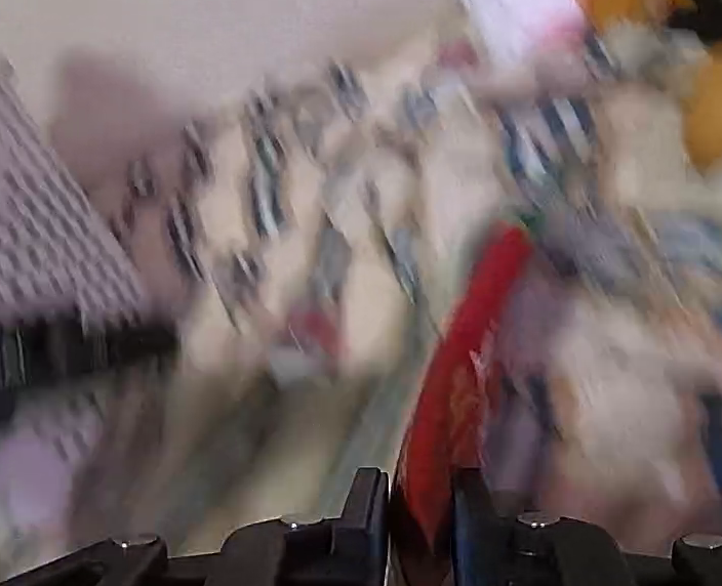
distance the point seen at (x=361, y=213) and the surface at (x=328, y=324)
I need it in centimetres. 5.8
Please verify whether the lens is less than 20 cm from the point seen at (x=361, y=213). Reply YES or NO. NO
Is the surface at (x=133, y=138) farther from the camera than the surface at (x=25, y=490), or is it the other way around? surface at (x=133, y=138)
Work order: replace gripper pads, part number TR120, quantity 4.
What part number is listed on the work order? The part number listed is TR120.
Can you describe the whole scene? At the bottom, the dark jaws of a gripper hold a shiny red, pepper-like object with a green tip. Behind it is a blurred, cream-colored surface with dark and bluish patterned marks, possibly cloth. A pale, textured object with a dark band is at the left edge, and some orange-yellow shows at the upper right.
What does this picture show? A dark two-fingered gripper holds a long red object that looks like a chili pepper, with a blurry patterned fabric-like surface behind it.
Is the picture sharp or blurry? It is blurry, especially in the background, as if the camera was moving.
